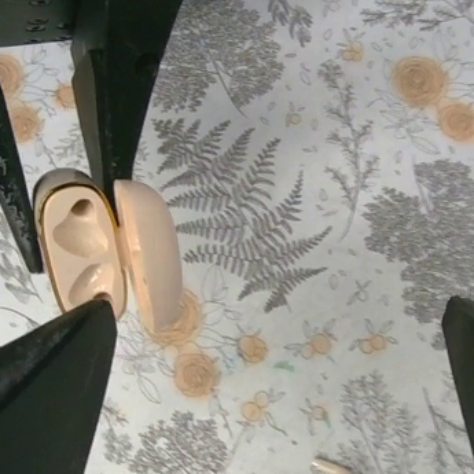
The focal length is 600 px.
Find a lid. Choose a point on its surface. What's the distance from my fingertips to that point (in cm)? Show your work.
Where the fingertips would meet: at (278, 312), depth ≈ 14.9 cm
Lid: at (149, 239), depth ≈ 18.5 cm
Ahead = object depth - fingertip depth = 18.5 - 14.9 = 3.6 cm
Right of the fingertips ≈ -4.0 cm
Down from the fingertips ≈ -1.8 cm
Straight-line distance = sqrt(ahead^2 + right^2 + down^2) = sqrt(3.6^2 + (-4.0)^2 + (-1.8)^2) = 5.7 cm
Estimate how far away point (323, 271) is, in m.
0.394
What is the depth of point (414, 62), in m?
0.428
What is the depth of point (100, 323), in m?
0.138
